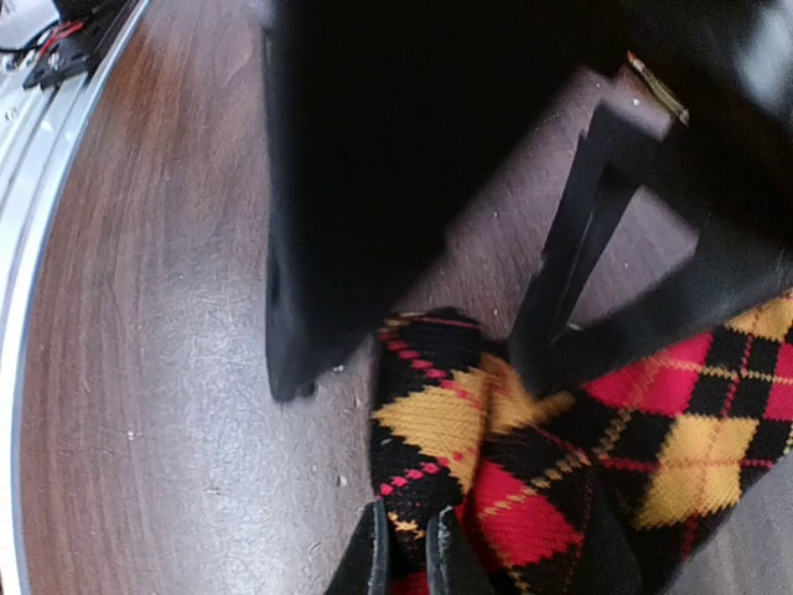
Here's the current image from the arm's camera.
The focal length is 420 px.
What lateral offset separates the argyle sock located at (643, 420) from the gripper's fingertips in cm? Number only. Use signs: + is right.
Answer:
+6.8
Distance of the argyle sock located at (643, 420) from the lens in cm? Number only.
Answer:
10.4
In the gripper frame, how far must I translate up or down so I'm aligned with the argyle sock located at (643, 420) in cm? Number only. Positive means down.
Answer:
-1.2
